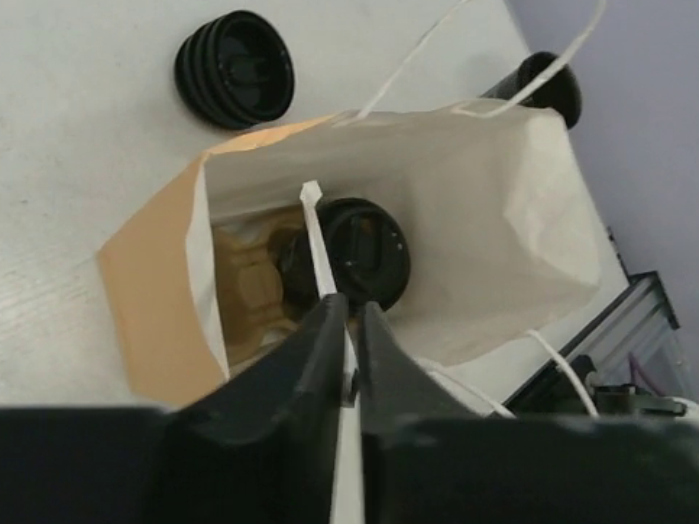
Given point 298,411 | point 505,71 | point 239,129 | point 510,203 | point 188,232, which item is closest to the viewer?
point 298,411

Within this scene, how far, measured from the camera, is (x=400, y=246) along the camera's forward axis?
428 mm

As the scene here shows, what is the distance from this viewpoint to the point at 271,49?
1.580ft

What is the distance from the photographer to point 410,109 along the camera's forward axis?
2.032ft

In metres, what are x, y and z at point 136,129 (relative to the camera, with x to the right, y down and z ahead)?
(-0.173, -0.108, 0.465)

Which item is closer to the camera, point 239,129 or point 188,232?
point 188,232

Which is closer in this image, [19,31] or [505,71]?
[19,31]

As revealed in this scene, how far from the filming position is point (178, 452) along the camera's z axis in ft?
0.14

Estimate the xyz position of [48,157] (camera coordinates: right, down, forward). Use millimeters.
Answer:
(-225, -79, 428)

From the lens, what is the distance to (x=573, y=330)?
706mm

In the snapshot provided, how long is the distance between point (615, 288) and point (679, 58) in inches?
11.94

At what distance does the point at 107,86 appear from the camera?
45.7cm

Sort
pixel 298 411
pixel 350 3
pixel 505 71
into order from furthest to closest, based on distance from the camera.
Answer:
pixel 505 71 → pixel 350 3 → pixel 298 411

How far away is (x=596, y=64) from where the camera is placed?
0.74 metres

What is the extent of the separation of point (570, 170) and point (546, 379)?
1.298ft

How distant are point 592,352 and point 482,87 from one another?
1.182 ft

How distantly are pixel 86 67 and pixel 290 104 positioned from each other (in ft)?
0.54

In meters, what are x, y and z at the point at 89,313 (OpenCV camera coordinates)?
(-0.192, 0.038, 0.427)

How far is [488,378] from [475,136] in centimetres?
34.2

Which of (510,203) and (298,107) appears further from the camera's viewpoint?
(298,107)

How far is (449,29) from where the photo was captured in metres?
0.67

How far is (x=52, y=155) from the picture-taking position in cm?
43.0

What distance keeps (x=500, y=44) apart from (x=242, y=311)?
0.50m
